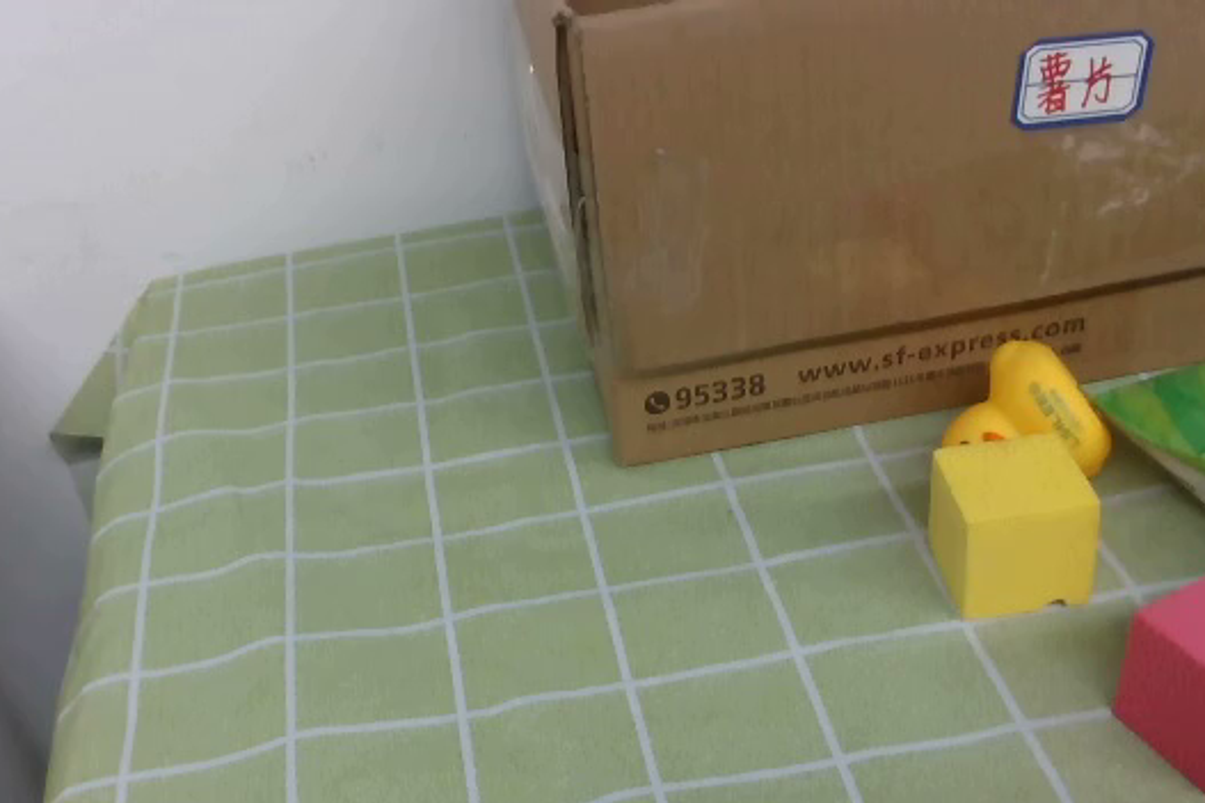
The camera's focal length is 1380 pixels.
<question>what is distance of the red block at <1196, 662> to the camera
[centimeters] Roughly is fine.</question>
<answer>approx. 34 cm</answer>
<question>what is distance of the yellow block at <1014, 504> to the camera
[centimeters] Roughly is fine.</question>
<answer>approx. 39 cm</answer>
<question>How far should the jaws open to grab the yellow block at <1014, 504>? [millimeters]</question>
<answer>approx. 51 mm</answer>
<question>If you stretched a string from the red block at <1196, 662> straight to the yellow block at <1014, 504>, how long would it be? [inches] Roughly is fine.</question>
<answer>approx. 3 in</answer>
